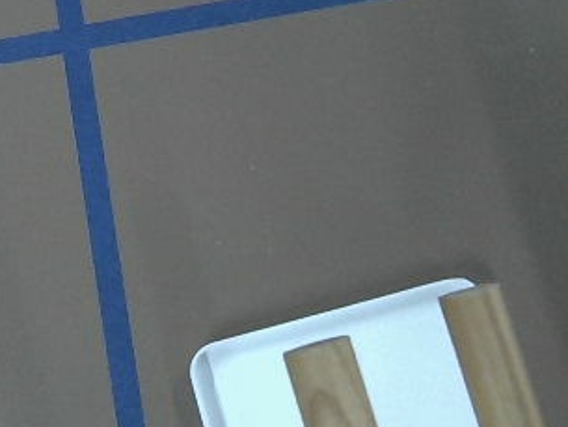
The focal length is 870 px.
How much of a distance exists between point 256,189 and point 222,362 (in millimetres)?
63

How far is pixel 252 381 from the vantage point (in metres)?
0.309

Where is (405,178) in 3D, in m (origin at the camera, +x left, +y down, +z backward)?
(-0.043, -0.013, -0.320)

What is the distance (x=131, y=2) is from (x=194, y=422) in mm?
156

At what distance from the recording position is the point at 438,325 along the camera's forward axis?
12.36 inches

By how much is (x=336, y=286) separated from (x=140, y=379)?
0.077m

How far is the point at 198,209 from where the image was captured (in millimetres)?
315

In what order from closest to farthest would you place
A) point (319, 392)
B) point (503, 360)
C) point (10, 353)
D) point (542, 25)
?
point (319, 392) → point (503, 360) → point (10, 353) → point (542, 25)

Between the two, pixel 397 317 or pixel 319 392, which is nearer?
pixel 319 392

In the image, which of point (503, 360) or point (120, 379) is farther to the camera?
point (120, 379)

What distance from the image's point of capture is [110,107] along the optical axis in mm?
317

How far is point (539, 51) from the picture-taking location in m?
0.327

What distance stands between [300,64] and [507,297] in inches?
4.35

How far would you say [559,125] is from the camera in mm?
325

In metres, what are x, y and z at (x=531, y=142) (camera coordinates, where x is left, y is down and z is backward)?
(-0.088, -0.026, -0.324)

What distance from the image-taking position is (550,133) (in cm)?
32.5

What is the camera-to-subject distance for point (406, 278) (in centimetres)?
31.7

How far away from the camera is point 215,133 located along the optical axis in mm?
318

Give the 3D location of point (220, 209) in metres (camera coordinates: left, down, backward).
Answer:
(0.023, -0.001, -0.316)

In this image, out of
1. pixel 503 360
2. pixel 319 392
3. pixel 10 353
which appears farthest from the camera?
pixel 10 353

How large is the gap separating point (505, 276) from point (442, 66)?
3.10 inches

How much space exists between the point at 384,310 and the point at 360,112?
0.072 metres

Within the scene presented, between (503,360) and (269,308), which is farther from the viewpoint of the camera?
(269,308)
